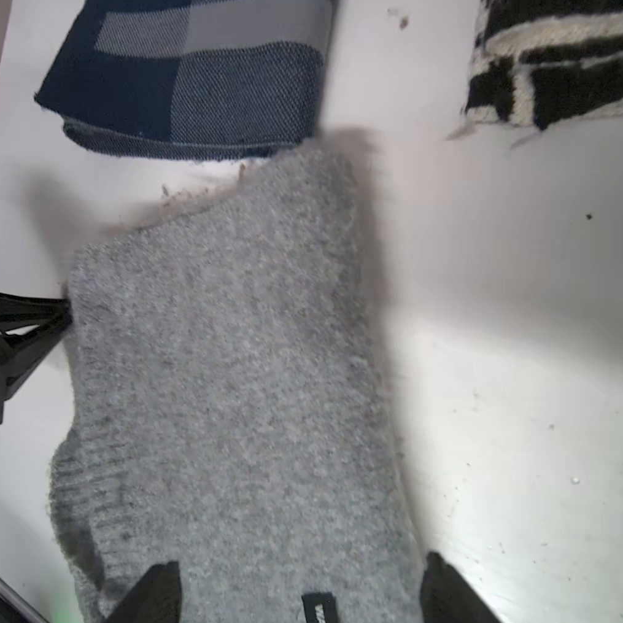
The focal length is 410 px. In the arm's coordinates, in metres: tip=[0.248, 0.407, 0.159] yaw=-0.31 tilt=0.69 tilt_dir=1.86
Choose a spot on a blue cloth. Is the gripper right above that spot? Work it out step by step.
Blue cloth: at (186, 72)
Spot straight below the gripper: (408, 472)
Error right in the image ≈ -0.140 m
Error up in the image ≈ 0.243 m
Image right, in the arm's axes = (cos(yaw), sin(yaw)) = (cos(-0.31), sin(-0.31)) = (0.952, -0.305)
Image up, in the arm's axes = (-sin(yaw), cos(yaw)) = (0.305, 0.952)
Move = error right × image right + error up × image up = -0.140 × (0.952, -0.305) + 0.243 × (0.305, 0.952) = (-0.059, 0.274) m
New position = tip + move = (0.248, 0.407) + (-0.059, 0.274) = (0.189, 0.681) m
Length of the move = √((-0.059)² + 0.274²) = 0.280 m
Lined up (within 0.02 m)? 0.280 ≥ 0.02, so no
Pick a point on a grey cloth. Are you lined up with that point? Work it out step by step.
Grey cloth: at (223, 461)
Spot straight below the gripper: (408, 472)
Error right in the image ≈ -0.094 m
Error up in the image ≈ 0.005 m
Image right, in the arm's axes = (cos(yaw), sin(yaw)) = (cos(-0.31), sin(-0.31)) = (0.952, -0.305)
Image up, in the arm's axes = (-sin(yaw), cos(yaw)) = (0.305, 0.952)
Move = error right × image right + error up × image up = -0.094 × (0.952, -0.305) + 0.005 × (0.305, 0.952) = (-0.088, 0.033) m
New position = tip + move = (0.248, 0.407) + (-0.088, 0.033) = (0.160, 0.440) m
Length of the move = √((-0.088)² + 0.033²) = 0.094 m
Lined up (within 0.02 m)? 0.094 ≥ 0.02, so no
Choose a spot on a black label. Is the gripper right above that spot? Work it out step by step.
Black label: at (321, 614)
Spot straight below the gripper: (408, 472)
Error right in the image ≈ -0.042 m
Error up in the image ≈ -0.068 m
Image right, in the arm's axes = (cos(yaw), sin(yaw)) = (cos(-0.31), sin(-0.31)) = (0.952, -0.305)
Image up, in the arm's axes = (-sin(yaw), cos(yaw)) = (0.305, 0.952)
Move = error right × image right + error up × image up = -0.042 × (0.952, -0.305) + (-0.068) × (0.305, 0.952) = (-0.061, -0.052) m
New position = tip + move = (0.248, 0.407) + (-0.061, -0.052) = (0.187, 0.355) m
Length of the move = √((-0.061)² + (-0.052)²) = 0.080 m
Lined up (within 0.02 m)? 0.080 ≥ 0.02, so no
